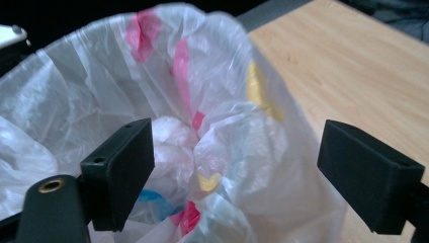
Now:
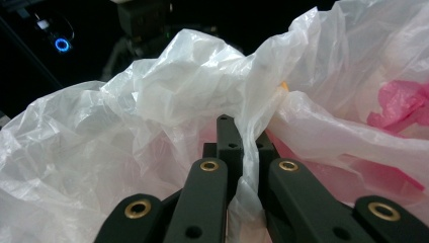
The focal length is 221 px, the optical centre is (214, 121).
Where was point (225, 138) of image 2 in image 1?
moved
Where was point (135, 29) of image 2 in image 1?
moved
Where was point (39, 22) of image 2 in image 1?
out of view
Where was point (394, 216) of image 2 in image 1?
on the gripper
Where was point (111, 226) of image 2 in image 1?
on the gripper
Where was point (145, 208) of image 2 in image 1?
on the gripper
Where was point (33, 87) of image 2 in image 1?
out of view
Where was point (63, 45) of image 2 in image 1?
out of view
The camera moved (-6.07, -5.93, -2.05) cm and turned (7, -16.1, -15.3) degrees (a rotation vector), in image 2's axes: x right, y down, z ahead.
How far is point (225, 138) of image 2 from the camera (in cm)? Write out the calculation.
Match in image 1: it moved, so can't triangulate
Depth by eye ≈ 8.8 cm
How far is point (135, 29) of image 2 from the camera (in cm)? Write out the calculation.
Match in image 1: it moved, so can't triangulate
Depth by eye ≈ 22.1 cm
